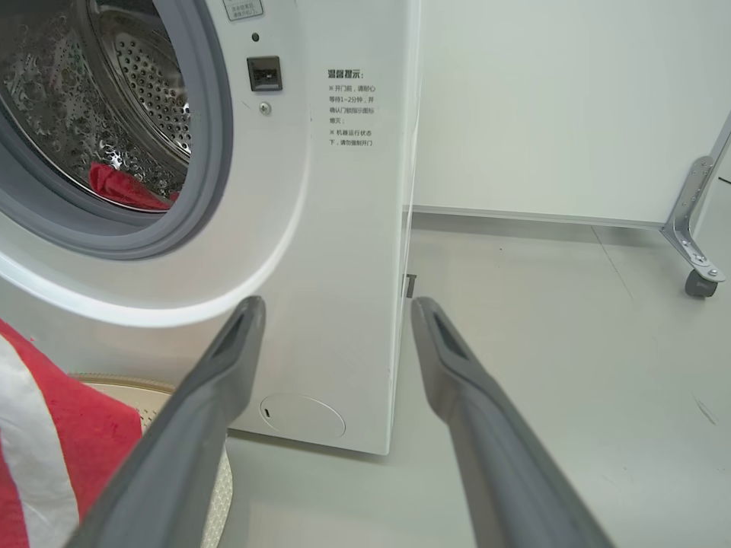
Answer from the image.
For the washing machine at pixel [330, 229] versus the white board at pixel [559, 106], the deeper object is the white board.
For the point at [132, 100] versus the point at [307, 212], closer to the camera is the point at [307, 212].
The z-distance from the camera to the little wheel at pixel [700, 283] is 74.1 cm.
